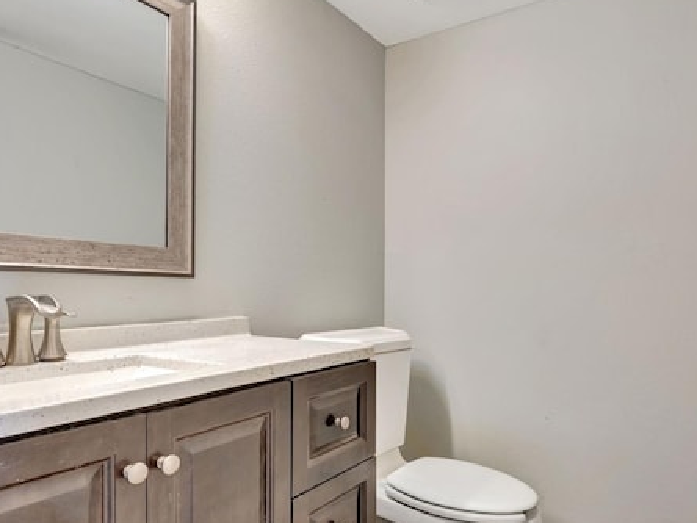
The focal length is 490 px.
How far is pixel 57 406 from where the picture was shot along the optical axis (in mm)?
636

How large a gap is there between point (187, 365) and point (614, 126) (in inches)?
64.2

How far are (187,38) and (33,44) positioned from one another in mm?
389

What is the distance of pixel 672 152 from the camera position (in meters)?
1.61

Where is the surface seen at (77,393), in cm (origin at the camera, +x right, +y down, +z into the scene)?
(-37, 18, 68)

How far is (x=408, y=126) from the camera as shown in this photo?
87.7 inches

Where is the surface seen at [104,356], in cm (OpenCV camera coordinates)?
(-53, 21, 109)

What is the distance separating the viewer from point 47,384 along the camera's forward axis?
950 mm

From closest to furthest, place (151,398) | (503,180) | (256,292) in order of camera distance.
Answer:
(151,398) < (256,292) < (503,180)

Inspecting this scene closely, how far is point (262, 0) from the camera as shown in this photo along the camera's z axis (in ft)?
5.60

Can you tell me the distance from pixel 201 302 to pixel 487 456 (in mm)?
1293

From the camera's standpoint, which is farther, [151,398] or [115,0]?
[115,0]

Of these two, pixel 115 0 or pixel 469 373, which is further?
pixel 469 373

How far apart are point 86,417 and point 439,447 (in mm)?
1667

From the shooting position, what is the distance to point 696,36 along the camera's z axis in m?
1.59

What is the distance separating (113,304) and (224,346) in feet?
0.97

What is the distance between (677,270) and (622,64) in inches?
29.8

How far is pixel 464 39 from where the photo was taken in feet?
6.82

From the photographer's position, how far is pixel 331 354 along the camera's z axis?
1071 millimetres

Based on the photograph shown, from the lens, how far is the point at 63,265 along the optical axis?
115cm

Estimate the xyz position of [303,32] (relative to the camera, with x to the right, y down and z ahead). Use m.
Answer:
(-0.16, -0.85, 1.87)

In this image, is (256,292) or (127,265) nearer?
(127,265)

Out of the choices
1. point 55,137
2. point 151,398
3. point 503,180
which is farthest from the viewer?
point 503,180
